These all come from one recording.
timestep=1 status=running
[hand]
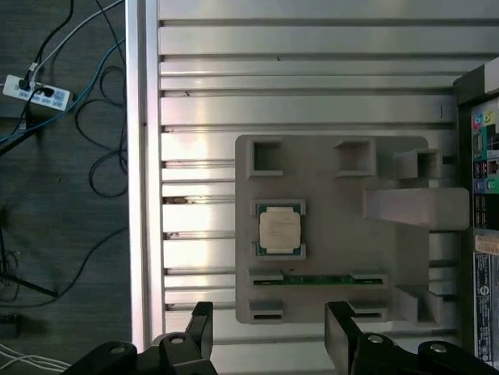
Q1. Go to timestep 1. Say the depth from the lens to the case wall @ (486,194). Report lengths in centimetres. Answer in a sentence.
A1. The case wall @ (486,194) appears at a camera distance of 32.9 cm.

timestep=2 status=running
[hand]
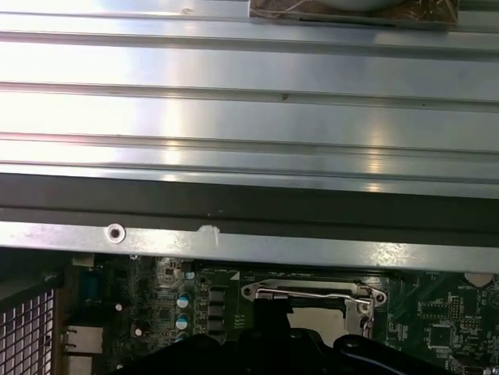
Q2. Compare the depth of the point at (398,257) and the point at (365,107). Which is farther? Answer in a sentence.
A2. Between the point at (365,107) and the point at (398,257), the one that lies farther from the camera is the point at (365,107).

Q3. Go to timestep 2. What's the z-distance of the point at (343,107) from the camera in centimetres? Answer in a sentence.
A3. The distance from the camera to the point at (343,107) comes out to 25.6 cm.

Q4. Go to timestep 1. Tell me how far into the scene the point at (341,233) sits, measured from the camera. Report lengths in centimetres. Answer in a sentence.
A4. The range from the camera to the point at (341,233) is 35.5 cm.

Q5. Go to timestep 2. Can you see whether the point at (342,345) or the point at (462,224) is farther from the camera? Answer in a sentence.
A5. Given the point at (342,345) and the point at (462,224), the farther one from the lens is the point at (342,345).

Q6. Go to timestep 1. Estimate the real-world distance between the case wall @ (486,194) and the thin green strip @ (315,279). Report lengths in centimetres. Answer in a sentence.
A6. The Euclidean distance from the case wall @ (486,194) to the thin green strip @ (315,279) measures 19.8 cm.

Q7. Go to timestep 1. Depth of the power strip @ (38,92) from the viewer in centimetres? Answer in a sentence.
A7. The distance from the camera to the power strip @ (38,92) is 115.1 cm.

